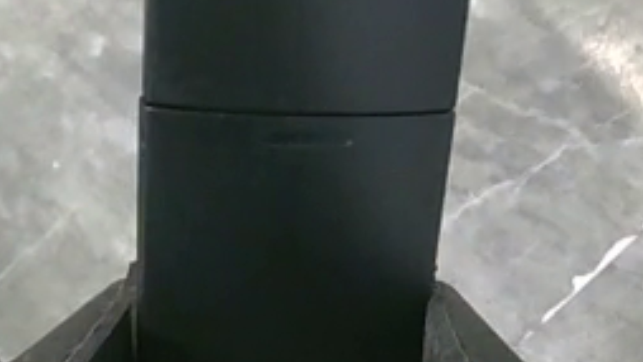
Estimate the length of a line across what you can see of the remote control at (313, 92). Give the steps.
Real span ~ 3.8 cm
Opposite edges: (143, 87), (456, 98)
Apparent span = sqrt((456 - 143)**2 + (98 - 87)**2) = 313 px
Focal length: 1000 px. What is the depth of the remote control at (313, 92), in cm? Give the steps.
Depth = focal length * real span / apparent span = 1000 * 3.8 / 313 = 12.1 cm
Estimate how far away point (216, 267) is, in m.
0.13
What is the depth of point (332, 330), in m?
0.13
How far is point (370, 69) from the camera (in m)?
0.12
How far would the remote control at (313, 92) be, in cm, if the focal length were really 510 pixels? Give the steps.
Depth = focal length * real span / apparent span = 510 * 3.8 / 313 = 6.2 cm
